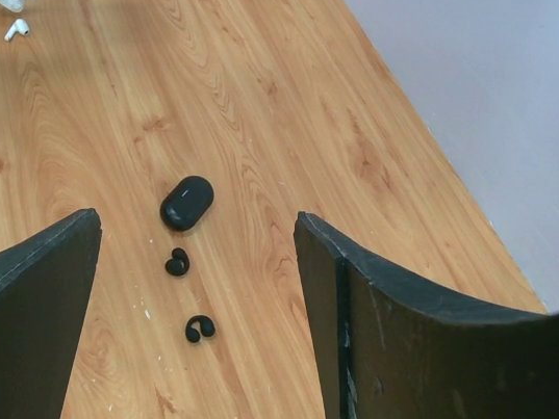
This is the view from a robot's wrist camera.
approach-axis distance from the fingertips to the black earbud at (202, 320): 7.1 cm
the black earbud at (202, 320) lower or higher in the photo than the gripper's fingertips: lower
